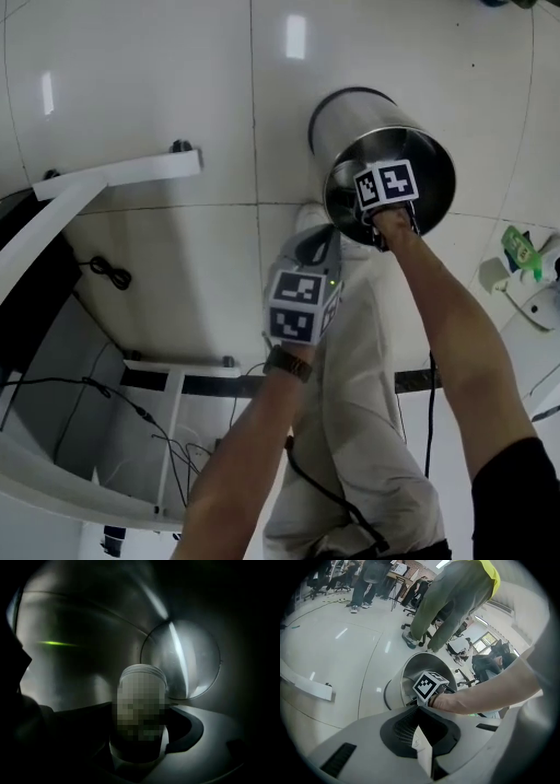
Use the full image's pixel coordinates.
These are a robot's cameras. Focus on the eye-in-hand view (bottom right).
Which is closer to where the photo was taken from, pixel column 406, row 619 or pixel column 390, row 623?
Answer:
Pixel column 390, row 623.
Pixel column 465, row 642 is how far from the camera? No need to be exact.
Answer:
57 inches.
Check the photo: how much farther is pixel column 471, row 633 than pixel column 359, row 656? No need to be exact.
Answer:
138 inches.
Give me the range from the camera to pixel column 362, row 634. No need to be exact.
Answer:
17 inches.
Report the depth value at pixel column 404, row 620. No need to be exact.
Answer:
44 inches.
